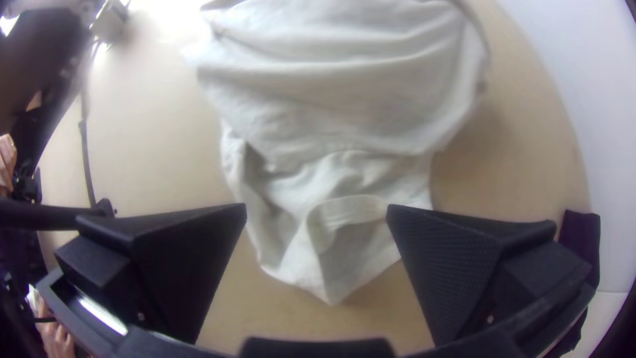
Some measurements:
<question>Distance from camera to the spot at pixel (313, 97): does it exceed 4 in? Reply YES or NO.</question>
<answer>YES</answer>
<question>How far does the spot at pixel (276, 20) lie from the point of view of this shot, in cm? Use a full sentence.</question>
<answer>The distance from the camera to the spot at pixel (276, 20) is 15.9 cm.</answer>
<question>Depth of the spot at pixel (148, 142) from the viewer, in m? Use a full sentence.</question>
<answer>The spot at pixel (148, 142) is at a depth of 0.208 m.</answer>
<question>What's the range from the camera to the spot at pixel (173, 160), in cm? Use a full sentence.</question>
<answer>The distance from the camera to the spot at pixel (173, 160) is 20.5 cm.</answer>
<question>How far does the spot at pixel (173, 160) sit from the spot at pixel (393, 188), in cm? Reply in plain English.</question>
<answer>Straight-line distance, the spot at pixel (393, 188) to the spot at pixel (173, 160): 22.2 cm.</answer>
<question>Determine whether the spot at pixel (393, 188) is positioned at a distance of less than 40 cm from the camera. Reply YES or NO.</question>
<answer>YES</answer>
